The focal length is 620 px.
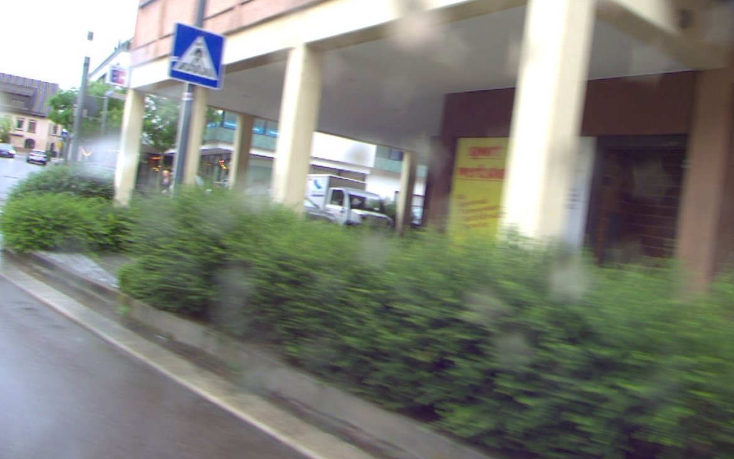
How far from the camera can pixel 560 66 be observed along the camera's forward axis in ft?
14.6

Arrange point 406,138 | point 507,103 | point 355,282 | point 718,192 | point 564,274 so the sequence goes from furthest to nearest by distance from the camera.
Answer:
point 406,138 > point 507,103 > point 718,192 > point 355,282 > point 564,274

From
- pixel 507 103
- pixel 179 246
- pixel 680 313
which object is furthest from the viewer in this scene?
pixel 507 103

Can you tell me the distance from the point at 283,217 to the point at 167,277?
47.3 inches

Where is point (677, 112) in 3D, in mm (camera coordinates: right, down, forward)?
(3312, -1193, 6387)

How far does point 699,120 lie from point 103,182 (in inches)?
488

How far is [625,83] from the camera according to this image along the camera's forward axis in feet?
22.7

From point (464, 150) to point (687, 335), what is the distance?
21.4 feet

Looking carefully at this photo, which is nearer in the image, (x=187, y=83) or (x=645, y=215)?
(x=187, y=83)

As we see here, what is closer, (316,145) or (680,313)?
(680,313)

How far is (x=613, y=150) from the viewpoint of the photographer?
7.29 m

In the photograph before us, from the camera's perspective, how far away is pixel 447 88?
9030mm

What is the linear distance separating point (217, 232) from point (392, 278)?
2.19 metres

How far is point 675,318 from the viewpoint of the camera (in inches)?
126

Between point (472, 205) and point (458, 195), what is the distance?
1.06 ft

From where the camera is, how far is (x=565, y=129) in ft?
14.9

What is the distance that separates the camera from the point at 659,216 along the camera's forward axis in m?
7.51

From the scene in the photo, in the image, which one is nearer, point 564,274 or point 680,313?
point 680,313

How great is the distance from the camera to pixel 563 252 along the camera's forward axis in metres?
3.72

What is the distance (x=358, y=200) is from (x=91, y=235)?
9.41 meters

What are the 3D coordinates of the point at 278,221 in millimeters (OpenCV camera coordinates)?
(-777, -74, 5537)

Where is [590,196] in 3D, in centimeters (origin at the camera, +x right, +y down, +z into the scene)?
(269, -38, 727)

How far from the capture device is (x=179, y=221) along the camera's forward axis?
578 centimetres
